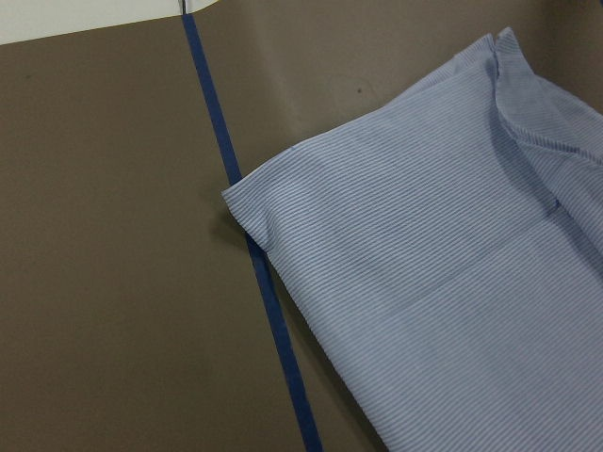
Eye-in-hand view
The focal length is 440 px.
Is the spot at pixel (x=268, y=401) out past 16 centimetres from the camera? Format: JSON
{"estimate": true}
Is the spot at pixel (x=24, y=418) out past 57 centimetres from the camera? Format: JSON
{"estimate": false}
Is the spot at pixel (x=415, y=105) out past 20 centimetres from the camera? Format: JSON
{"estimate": true}
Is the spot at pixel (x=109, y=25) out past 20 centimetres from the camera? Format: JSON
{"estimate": true}
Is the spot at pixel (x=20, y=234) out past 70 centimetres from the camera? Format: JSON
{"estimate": false}
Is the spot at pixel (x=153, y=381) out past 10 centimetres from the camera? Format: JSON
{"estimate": true}
